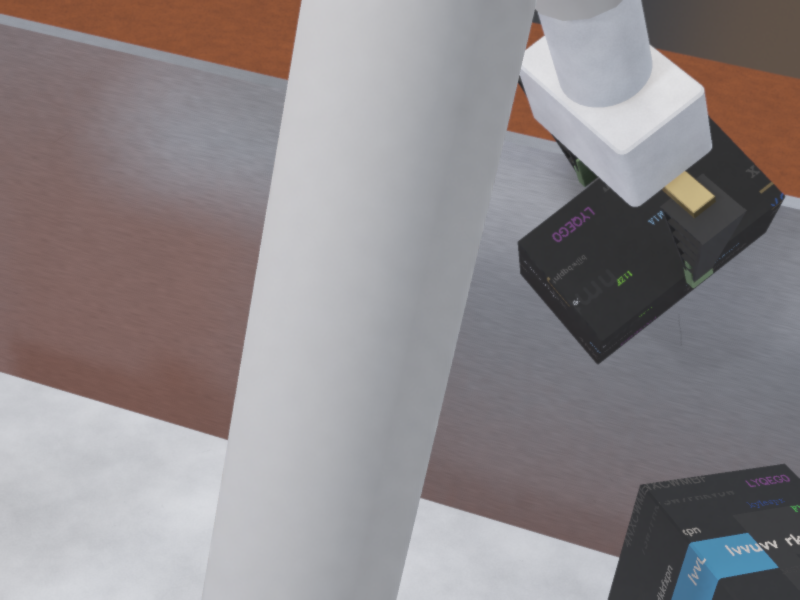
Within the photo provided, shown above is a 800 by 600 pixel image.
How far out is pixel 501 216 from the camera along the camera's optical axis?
833mm

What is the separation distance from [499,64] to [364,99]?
0.106 ft

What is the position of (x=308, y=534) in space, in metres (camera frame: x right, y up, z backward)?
(-0.023, -0.059, -0.300)

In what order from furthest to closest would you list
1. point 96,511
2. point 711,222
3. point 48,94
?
point 48,94
point 96,511
point 711,222

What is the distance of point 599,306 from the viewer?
68.6 cm

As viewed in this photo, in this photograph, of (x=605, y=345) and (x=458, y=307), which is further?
(x=605, y=345)

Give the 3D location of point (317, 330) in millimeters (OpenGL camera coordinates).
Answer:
(-20, -7, -282)

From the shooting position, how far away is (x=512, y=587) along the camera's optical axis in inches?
26.10

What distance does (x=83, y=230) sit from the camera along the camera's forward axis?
947 mm

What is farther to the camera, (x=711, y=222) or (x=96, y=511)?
(x=96, y=511)

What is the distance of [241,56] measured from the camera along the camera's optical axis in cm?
399.0

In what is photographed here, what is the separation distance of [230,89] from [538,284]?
10.97 inches

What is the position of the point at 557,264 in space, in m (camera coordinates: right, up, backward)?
(0.092, 0.021, -0.696)

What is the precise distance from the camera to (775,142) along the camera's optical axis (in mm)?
3920

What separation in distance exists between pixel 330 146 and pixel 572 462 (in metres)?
0.67

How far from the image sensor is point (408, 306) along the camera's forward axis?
281mm

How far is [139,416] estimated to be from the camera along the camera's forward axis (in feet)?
2.48

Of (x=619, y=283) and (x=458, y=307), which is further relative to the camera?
(x=619, y=283)

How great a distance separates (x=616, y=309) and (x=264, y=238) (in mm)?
420

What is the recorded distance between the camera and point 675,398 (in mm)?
855

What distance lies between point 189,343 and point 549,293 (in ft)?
1.18

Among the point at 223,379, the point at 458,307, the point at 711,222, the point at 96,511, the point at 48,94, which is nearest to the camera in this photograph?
the point at 458,307

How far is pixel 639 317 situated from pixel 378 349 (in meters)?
0.44
